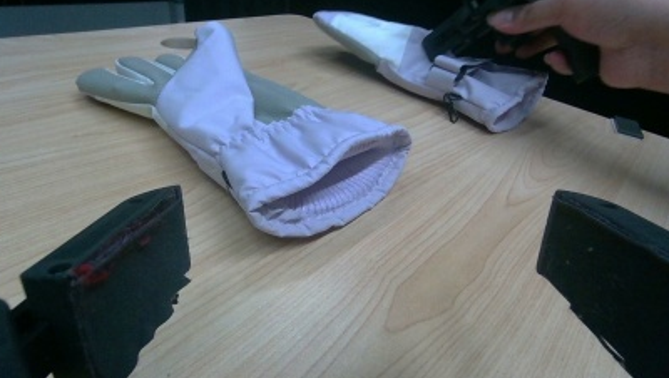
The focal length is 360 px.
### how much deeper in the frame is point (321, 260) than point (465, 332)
23 millimeters.

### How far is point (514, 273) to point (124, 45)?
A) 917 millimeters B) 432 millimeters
B

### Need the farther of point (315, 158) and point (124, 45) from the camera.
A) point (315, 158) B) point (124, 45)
B

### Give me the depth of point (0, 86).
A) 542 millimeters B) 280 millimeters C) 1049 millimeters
B

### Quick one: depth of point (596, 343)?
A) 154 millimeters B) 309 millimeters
A

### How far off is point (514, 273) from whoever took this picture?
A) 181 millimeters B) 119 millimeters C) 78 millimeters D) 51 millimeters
A

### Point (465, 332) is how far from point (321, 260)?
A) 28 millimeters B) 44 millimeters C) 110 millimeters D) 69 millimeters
D

